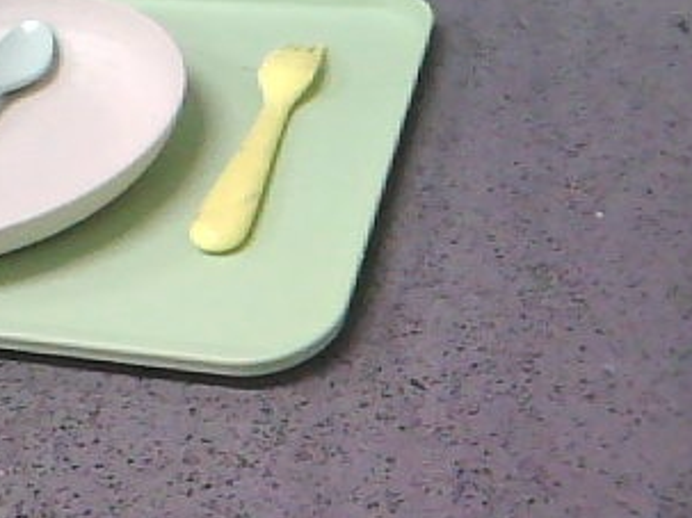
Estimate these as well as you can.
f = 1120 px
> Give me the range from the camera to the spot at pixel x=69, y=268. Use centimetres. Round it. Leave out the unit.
42
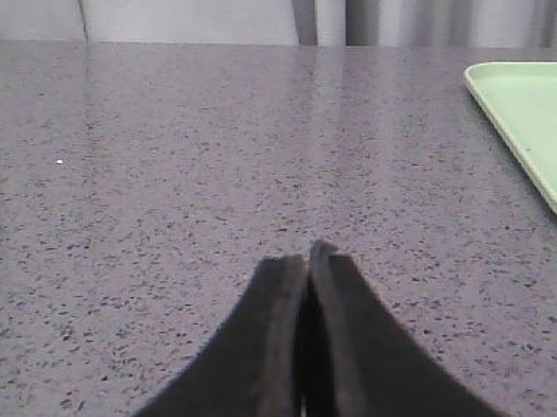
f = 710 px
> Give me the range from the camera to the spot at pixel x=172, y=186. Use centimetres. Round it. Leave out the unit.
37
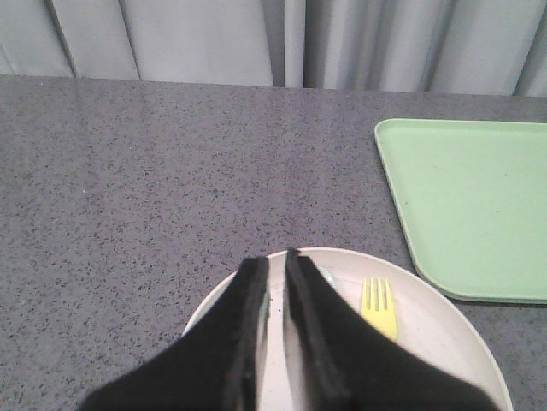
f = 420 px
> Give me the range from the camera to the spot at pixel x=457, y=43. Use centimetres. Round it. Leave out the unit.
59
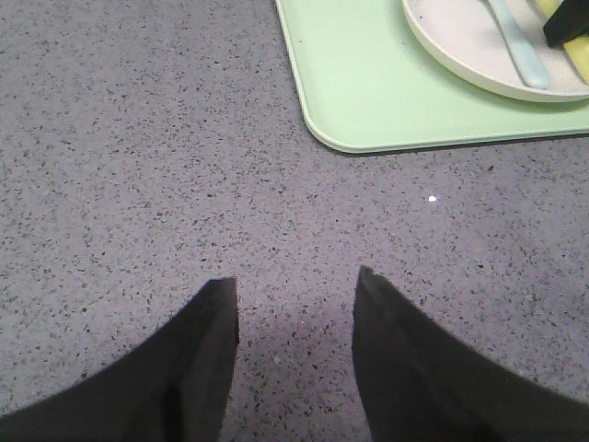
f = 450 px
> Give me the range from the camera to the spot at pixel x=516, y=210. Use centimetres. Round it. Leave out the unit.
29
